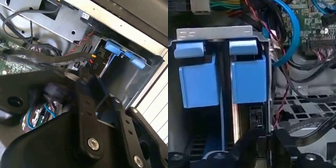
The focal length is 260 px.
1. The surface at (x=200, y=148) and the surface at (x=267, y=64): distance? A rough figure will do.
about 121 millimetres
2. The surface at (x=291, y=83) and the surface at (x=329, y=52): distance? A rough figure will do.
about 55 millimetres
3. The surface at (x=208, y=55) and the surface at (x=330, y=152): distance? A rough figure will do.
about 147 millimetres
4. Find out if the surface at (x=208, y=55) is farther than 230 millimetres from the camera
no
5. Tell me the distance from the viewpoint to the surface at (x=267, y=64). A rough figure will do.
about 156 millimetres
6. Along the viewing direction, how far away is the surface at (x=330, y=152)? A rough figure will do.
about 236 millimetres
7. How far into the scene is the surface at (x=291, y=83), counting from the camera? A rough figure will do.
about 301 millimetres
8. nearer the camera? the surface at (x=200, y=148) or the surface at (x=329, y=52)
the surface at (x=200, y=148)
